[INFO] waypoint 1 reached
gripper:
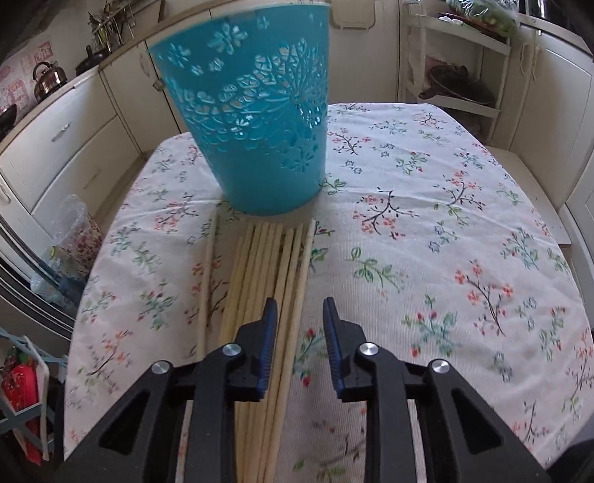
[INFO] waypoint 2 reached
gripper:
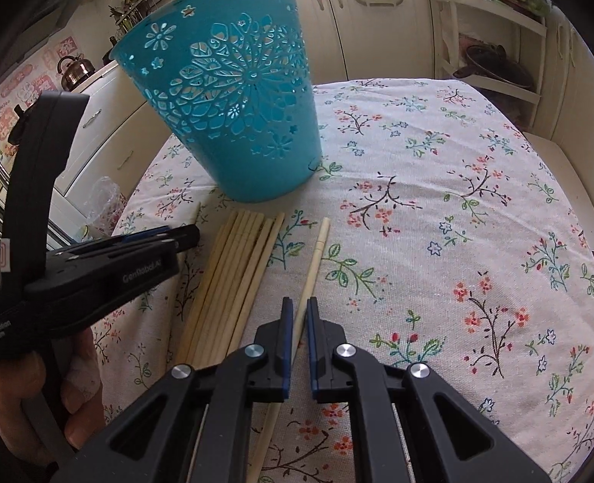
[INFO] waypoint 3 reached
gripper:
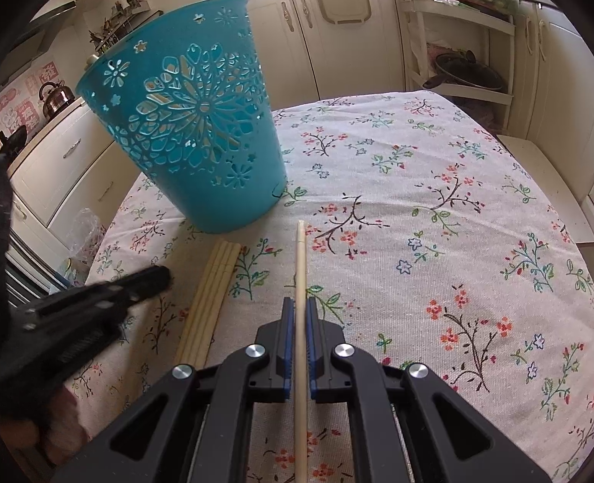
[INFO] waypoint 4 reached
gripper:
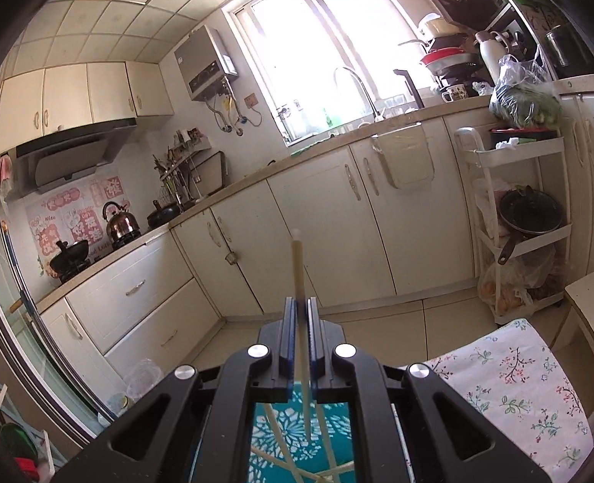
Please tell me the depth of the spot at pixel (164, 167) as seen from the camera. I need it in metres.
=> 1.625
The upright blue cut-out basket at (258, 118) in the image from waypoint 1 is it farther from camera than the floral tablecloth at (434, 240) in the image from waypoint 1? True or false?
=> False
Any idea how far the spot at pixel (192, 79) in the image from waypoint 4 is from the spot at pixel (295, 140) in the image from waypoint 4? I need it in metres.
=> 0.890
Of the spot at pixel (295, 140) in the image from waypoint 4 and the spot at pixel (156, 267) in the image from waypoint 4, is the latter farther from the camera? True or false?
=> False
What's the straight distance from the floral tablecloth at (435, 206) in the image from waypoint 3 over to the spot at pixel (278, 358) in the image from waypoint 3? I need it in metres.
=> 0.143
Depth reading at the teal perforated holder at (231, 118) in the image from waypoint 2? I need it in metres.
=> 0.117
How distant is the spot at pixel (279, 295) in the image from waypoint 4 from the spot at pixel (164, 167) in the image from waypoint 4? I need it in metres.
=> 1.397
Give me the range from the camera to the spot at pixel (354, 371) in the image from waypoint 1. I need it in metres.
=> 0.069
